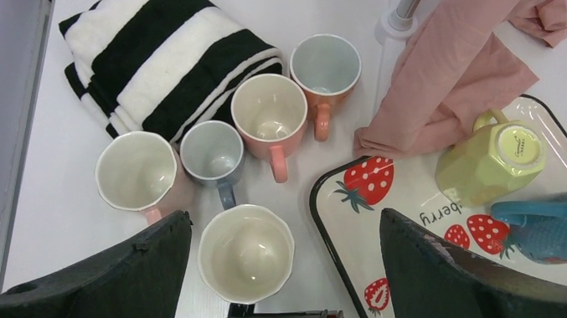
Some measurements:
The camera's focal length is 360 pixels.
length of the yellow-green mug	123 millimeters
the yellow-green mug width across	71 millimeters
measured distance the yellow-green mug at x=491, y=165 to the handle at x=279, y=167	217 millimeters
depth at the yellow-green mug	367 millimeters
